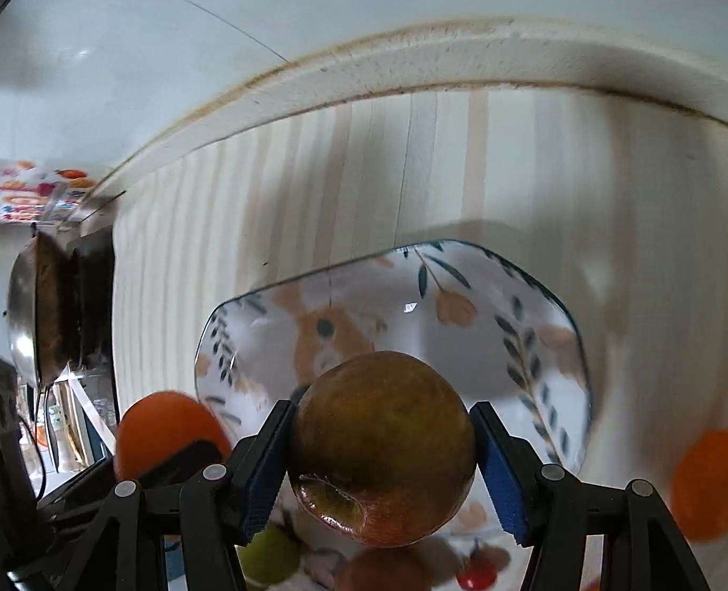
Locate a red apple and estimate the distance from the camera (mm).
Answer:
[382, 586], 142 mm

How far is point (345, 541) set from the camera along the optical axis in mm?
207

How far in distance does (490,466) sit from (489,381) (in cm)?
7.4

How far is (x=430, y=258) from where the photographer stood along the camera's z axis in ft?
0.513

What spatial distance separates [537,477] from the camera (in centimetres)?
6.6

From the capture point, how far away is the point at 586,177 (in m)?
0.137

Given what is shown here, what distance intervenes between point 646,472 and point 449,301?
15.5 centimetres

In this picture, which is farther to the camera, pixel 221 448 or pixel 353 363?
pixel 221 448

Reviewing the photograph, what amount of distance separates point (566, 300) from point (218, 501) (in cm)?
16.7

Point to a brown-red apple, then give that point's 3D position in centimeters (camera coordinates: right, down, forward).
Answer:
(382, 445), at (0.5, 4.1, 8.4)

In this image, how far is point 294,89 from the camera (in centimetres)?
20.1

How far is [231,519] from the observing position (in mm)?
59

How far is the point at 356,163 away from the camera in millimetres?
207

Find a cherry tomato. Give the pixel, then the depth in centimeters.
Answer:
(476,578), 13.6 centimeters

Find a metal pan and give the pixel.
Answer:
(34, 313)

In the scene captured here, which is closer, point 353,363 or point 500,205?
point 353,363

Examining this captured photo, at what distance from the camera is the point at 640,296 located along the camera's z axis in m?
0.123

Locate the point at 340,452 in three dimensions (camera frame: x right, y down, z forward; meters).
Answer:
(-0.007, 0.044, 0.085)

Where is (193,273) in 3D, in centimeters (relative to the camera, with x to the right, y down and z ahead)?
(-17.0, -2.4, 29.8)

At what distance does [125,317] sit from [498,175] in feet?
1.670

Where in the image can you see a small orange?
(717, 485)

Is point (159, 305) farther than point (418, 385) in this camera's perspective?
Yes
